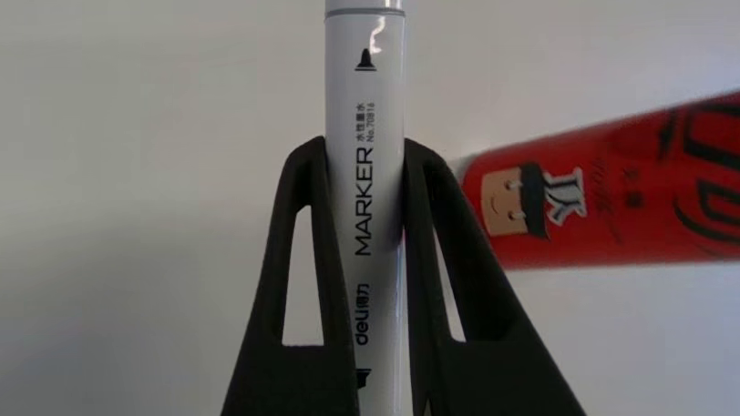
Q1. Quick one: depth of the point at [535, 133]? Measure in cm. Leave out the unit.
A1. 31.5

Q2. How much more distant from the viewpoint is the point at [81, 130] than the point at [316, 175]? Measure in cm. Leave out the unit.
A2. 7.4

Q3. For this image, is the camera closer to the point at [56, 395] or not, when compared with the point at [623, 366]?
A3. yes

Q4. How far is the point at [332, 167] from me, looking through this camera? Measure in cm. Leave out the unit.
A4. 11.4

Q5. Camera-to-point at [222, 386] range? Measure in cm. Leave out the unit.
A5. 20.3

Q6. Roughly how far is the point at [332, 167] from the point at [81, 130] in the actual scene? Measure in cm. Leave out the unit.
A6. 11.5

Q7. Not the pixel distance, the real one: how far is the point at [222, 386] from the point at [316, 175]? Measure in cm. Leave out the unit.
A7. 12.1

